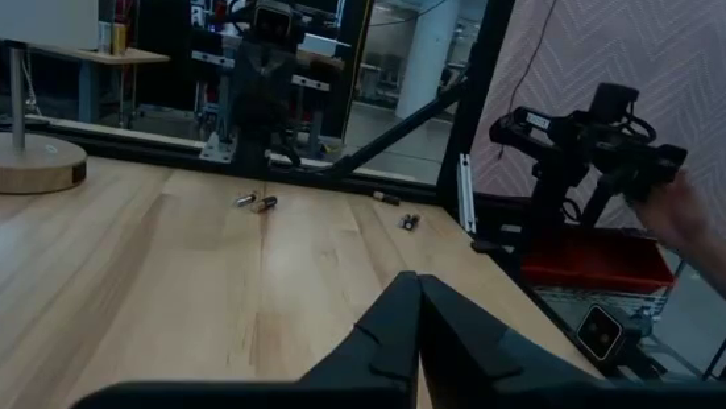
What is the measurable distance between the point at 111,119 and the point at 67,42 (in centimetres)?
297.9

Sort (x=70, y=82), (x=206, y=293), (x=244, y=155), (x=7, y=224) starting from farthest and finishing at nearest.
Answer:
(x=70, y=82) > (x=244, y=155) > (x=7, y=224) > (x=206, y=293)

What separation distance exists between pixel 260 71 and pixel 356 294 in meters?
0.277

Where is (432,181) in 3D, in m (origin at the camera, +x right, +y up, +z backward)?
(0.141, 0.046, -0.855)

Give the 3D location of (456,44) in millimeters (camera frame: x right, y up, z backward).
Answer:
(958, 1632, -4360)

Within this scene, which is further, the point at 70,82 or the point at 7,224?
the point at 70,82

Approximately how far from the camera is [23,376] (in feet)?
0.917

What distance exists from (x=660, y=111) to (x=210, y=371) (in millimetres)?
1777

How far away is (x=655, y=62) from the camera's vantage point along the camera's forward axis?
1465 mm

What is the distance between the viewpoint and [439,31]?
4.303 m

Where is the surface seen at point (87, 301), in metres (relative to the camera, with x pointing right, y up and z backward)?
(-0.231, -0.082, -0.360)

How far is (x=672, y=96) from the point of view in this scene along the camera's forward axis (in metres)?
1.516

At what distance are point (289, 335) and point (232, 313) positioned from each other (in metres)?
0.057

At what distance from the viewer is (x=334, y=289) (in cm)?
45.9

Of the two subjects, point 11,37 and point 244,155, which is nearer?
point 11,37

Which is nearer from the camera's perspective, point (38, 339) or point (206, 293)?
point (38, 339)

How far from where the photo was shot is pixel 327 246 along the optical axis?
1.813ft

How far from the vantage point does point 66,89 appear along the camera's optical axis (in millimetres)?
2612

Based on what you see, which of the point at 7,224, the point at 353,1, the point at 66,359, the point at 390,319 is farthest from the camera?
the point at 353,1

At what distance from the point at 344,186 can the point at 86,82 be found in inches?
98.65

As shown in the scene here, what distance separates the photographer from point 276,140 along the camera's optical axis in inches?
29.41

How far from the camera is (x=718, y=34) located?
1.452 m

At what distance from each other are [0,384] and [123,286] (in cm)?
12.3
